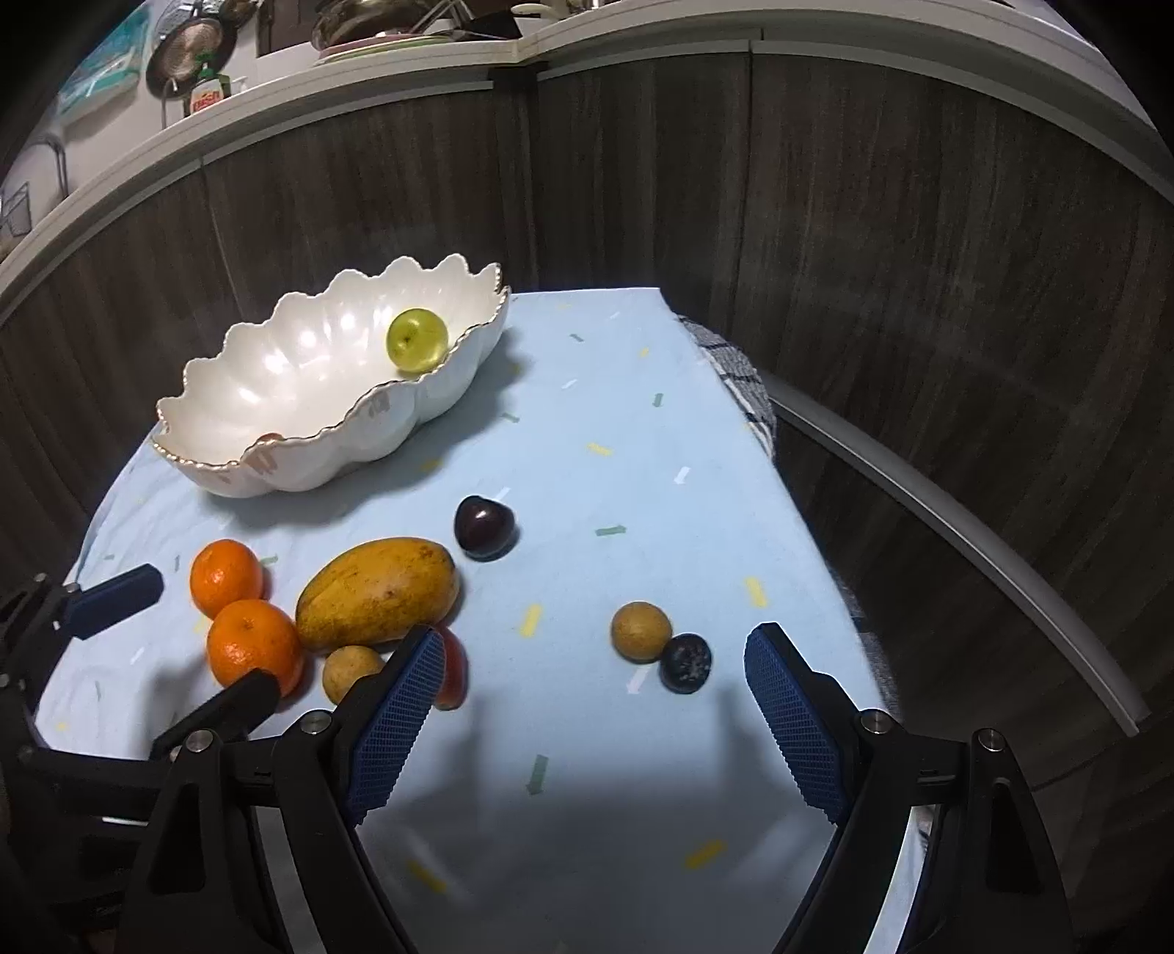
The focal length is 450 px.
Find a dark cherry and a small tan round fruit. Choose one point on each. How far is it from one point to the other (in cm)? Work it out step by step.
Dark cherry: pixel (483, 525), depth ≈ 19.4 cm
Small tan round fruit: pixel (642, 627), depth ≈ 15.8 cm
Difference across the image ≈ 7.5 cm
Depth difference = 19.4 − 15.8 = 3.6 cm
Total distance = √(difference across the image² + depth difference²) = √(7.5² + 3.6²) = 8.3 cm
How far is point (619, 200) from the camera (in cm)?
43.1
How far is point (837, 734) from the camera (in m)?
0.067
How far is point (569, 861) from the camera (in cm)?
11.4
